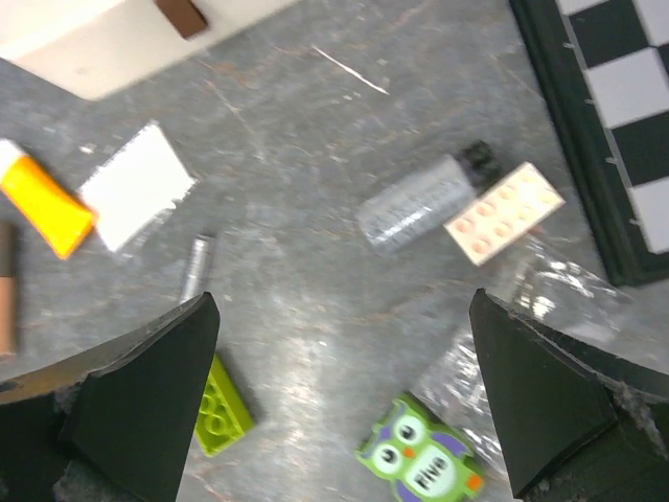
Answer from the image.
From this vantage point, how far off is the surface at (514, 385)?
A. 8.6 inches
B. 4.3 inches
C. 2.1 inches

B

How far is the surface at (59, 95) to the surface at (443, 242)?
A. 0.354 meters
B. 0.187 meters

A

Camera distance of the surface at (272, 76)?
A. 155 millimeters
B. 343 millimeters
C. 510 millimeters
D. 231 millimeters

B

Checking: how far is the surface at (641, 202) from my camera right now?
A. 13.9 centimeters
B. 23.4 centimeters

B

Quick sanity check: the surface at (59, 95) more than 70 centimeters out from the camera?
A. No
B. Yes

A

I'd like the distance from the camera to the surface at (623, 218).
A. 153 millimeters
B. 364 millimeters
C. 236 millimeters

C

